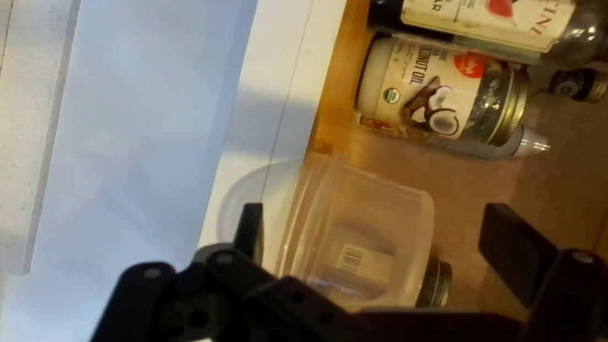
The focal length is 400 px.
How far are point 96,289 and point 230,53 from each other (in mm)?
426

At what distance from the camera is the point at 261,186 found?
235 mm

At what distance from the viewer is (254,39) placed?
0.230 metres

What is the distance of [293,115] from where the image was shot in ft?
0.746

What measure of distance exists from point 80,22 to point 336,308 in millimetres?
654

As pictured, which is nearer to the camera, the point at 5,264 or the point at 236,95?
the point at 236,95

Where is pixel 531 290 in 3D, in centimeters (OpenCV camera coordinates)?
(7.2, 3.8, 12.9)

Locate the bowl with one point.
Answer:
(400,205)

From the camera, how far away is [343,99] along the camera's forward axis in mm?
313

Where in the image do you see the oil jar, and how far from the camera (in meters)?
[439, 95], 0.343 meters

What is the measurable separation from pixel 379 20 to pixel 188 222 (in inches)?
16.30

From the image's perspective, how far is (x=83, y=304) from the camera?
0.641 metres

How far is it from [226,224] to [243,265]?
13.3 cm

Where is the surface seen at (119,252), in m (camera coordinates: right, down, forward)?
(-0.288, 0.126, 0.621)

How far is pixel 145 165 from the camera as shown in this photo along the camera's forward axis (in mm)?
597

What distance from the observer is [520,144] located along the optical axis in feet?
1.361

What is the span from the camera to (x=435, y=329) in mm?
90

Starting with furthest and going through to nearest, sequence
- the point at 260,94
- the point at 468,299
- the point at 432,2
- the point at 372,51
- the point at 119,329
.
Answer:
the point at 468,299, the point at 372,51, the point at 432,2, the point at 260,94, the point at 119,329
